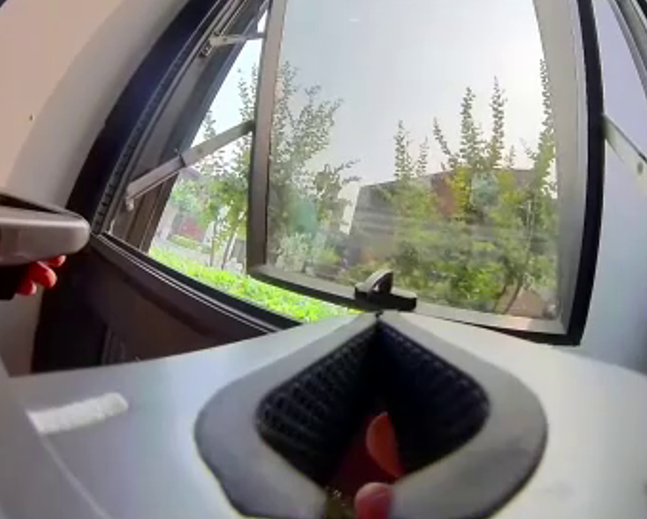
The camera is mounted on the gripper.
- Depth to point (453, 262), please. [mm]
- 499 mm or so.
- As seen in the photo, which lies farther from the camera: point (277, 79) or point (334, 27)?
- Point (277, 79) is the farther one.
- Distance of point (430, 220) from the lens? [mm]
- Somewhere near 502 mm.
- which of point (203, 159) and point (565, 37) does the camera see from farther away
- It's point (203, 159).
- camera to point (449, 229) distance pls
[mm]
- 488 mm.
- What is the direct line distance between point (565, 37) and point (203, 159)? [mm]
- approx 728 mm
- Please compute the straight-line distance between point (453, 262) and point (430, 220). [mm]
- roughly 88 mm
